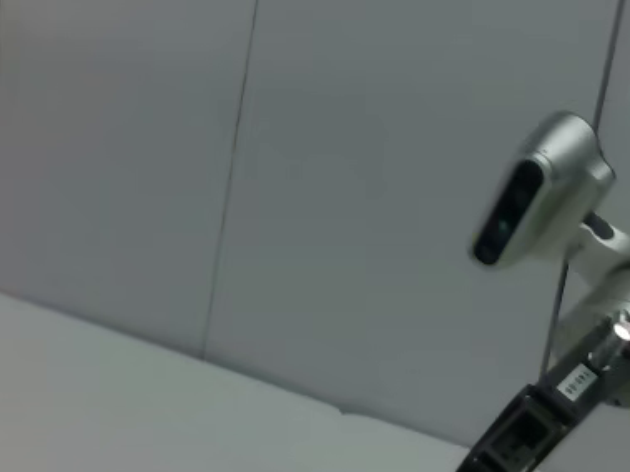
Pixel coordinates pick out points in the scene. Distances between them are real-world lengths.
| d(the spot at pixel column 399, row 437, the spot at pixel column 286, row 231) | 24.8cm |
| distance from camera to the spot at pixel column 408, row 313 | 100.3cm |
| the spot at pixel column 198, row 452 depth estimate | 83.0cm |
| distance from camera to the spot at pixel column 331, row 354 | 104.9cm |
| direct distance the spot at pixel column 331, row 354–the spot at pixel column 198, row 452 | 25.3cm |
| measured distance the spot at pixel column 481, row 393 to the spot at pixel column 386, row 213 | 19.6cm |
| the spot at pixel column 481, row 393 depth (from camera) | 96.8cm |
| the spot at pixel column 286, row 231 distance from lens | 107.1cm |
